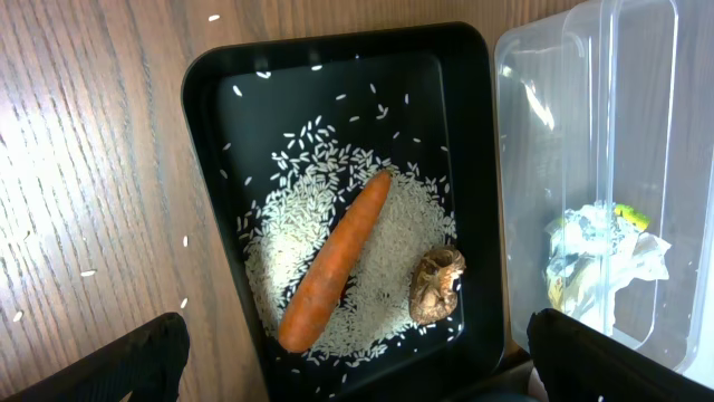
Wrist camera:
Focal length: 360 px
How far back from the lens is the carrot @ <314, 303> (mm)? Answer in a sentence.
From where the picture was taken, the carrot @ <314, 303> is about 234 mm away.
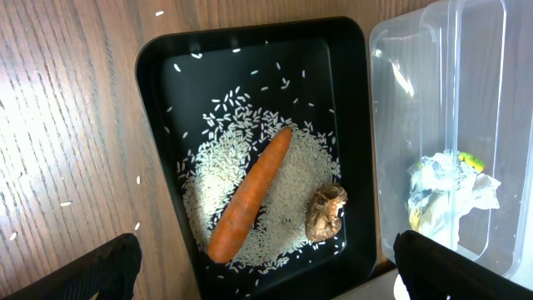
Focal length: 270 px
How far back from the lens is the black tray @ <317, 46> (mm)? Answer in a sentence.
From where the picture was taken, the black tray @ <317, 46> is about 257 mm away.
